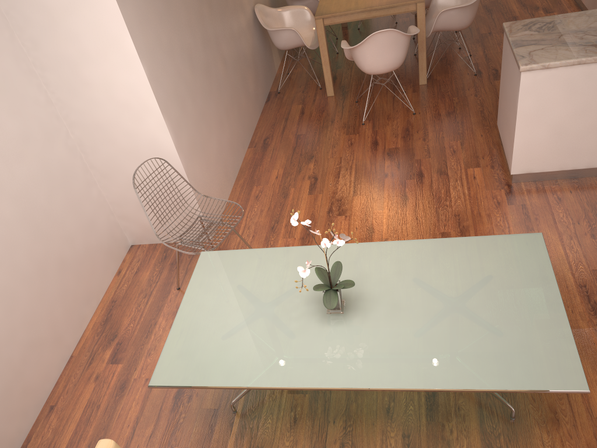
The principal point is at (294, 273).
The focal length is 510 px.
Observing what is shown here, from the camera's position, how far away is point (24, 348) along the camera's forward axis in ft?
10.00

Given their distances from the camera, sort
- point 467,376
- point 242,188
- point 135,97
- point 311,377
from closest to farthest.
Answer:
point 467,376 < point 311,377 < point 135,97 < point 242,188

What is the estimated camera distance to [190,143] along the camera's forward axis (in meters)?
3.73

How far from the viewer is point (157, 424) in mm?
2912

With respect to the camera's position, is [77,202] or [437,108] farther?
[437,108]

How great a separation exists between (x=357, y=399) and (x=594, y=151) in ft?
7.94

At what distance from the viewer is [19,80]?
122 inches

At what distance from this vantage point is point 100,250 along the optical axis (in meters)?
3.81

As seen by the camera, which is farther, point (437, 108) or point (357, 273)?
point (437, 108)

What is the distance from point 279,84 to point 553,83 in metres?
3.18

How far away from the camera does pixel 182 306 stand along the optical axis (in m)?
2.74

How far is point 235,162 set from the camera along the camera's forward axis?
4655 mm

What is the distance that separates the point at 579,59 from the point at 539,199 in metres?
0.93

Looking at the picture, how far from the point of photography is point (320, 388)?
221 cm

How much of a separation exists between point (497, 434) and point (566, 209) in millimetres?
1817

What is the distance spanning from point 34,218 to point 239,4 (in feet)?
10.0

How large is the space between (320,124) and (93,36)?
2.49m

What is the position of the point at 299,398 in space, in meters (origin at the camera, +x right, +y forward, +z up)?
(0.03, 2.85, -0.69)

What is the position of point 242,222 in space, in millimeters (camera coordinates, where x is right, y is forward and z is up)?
(-417, 4138, 414)

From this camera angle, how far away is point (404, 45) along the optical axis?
4425 mm

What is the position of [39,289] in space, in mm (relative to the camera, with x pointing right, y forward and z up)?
(-1580, 3183, -97)

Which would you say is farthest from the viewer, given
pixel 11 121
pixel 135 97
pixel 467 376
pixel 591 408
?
pixel 135 97

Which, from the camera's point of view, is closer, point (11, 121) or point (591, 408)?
point (591, 408)
